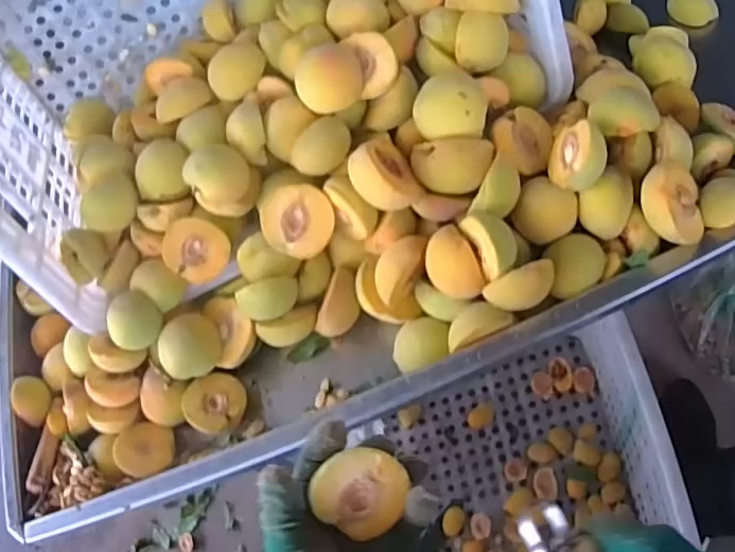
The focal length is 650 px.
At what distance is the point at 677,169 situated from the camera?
0.475 meters

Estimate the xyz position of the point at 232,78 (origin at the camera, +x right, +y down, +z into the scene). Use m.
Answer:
(-0.128, -0.191, 0.600)

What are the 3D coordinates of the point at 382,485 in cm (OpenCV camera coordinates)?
(1.0, 12.2, 36.7)

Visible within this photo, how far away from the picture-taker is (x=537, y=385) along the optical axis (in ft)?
2.983

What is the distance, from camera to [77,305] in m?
0.577

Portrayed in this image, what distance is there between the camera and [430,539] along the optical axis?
33.51 inches

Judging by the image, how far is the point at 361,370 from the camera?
1.927 feet

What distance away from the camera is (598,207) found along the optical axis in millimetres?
517

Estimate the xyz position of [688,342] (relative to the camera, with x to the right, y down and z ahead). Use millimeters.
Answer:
(469, 91, 862)

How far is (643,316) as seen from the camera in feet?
2.846

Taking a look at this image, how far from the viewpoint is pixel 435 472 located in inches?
35.92

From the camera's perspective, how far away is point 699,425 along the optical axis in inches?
34.49
